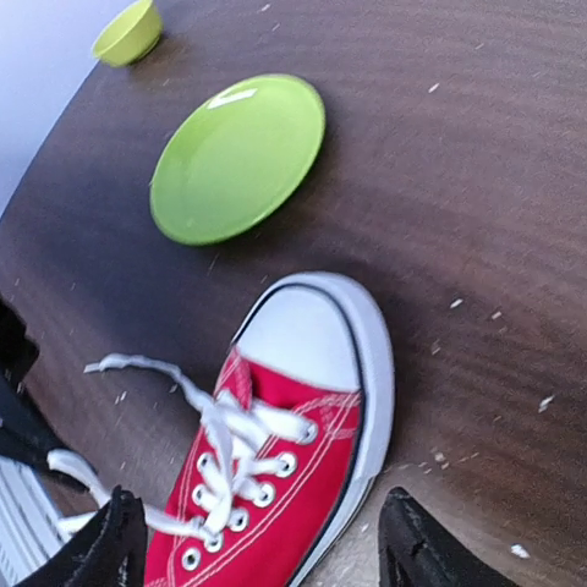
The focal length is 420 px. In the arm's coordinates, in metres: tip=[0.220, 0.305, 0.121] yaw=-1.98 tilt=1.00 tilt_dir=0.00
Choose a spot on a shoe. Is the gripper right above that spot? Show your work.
Shoe: at (284, 464)
Going straight down, the gripper lands at: (382, 491)
Error right in the image ≈ -0.029 m
Error up in the image ≈ 0.016 m
Image right, in the arm's axes = (cos(yaw), sin(yaw)) = (cos(-1.98), sin(-1.98)) = (-0.398, -0.917)
Image up, in the arm's axes = (-sin(yaw), cos(yaw)) = (0.917, -0.398)
Move = error right * image right + error up * image up = -0.029 * (-0.398, -0.917) + 0.016 * (0.917, -0.398) = (0.026, 0.020) m
Goal = tip + move = (0.220, 0.305) + (0.026, 0.020) = (0.246, 0.325) m
Distance to move = sqrt(0.026^2 + 0.020^2) = 0.033 m
Lined up (within 0.02 m)? 0.033 >= 0.02, so no
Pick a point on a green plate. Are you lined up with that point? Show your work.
Green plate: at (242, 152)
Going straight down, the gripper lands at: (382, 491)
Error right in the image ≈ -0.069 m
Error up in the image ≈ 0.236 m
Image right, in the arm's axes = (cos(yaw), sin(yaw)) = (cos(-1.98), sin(-1.98)) = (-0.398, -0.917)
Image up, in the arm's axes = (-sin(yaw), cos(yaw)) = (0.917, -0.398)
Move = error right * image right + error up * image up = -0.069 * (-0.398, -0.917) + 0.236 * (0.917, -0.398) = (0.244, -0.031) m
Goal = tip + move = (0.220, 0.305) + (0.244, -0.031) = (0.464, 0.274) m
Distance to move = sqrt(0.244^2 + (-0.031)^2) = 0.246 m
Lined up (within 0.02 m)? 0.246 >= 0.02, so no
